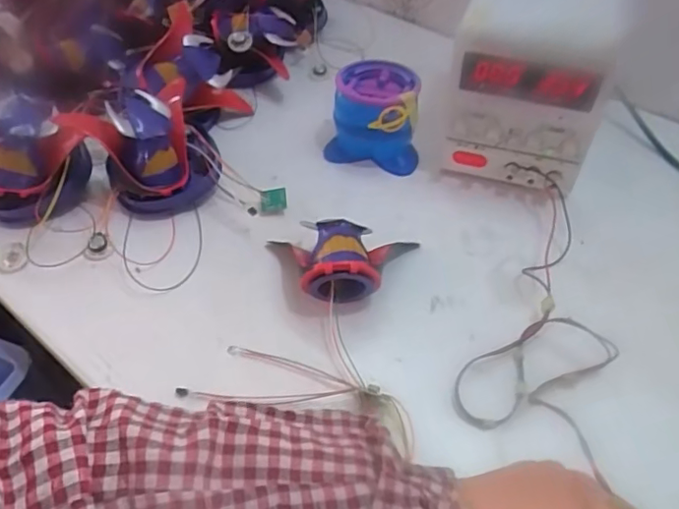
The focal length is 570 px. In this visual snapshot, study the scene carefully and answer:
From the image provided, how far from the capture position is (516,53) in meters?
0.462

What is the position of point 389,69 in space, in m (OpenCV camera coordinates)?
(0.048, -0.179, 0.548)

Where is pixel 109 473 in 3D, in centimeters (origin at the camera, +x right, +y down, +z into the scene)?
(-10.5, 10.0, 25.9)

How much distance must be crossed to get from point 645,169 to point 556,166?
10.0 centimetres

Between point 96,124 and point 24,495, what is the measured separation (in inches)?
12.67

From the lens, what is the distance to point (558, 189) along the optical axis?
52.3cm

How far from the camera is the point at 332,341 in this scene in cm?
43.7

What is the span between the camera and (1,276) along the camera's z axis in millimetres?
482

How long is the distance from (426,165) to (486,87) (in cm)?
9.8

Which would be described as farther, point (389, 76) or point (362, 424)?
point (389, 76)

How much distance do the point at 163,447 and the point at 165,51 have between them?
43.4 cm

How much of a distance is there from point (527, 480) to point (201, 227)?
35.2cm

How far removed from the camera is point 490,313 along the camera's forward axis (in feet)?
1.467

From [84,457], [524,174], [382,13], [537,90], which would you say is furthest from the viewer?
[382,13]

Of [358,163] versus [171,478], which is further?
[358,163]

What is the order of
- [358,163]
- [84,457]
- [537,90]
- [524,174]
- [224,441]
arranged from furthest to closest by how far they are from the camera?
[358,163] > [524,174] > [537,90] > [224,441] > [84,457]

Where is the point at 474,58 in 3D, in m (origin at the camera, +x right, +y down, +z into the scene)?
(0.112, -0.163, 0.471)

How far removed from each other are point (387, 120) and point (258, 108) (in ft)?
0.615

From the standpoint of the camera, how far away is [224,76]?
23.69 inches

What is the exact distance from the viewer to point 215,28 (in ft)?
2.108

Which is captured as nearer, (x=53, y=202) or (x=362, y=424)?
(x=362, y=424)

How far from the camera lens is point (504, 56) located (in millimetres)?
466

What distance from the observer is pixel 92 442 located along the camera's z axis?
26.4 centimetres
